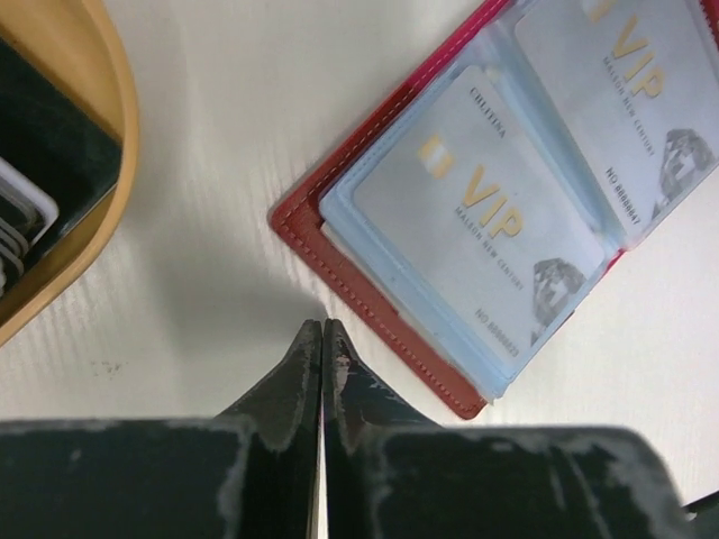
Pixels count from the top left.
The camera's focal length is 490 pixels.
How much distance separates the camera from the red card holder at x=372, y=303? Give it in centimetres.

Maybe 15 centimeters.

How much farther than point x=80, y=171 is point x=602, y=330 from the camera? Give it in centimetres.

The gap is 9 centimeters.

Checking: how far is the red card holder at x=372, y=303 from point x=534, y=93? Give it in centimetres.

Best guess: 8 centimeters.

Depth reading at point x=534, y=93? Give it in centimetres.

It's about 15 centimeters away.

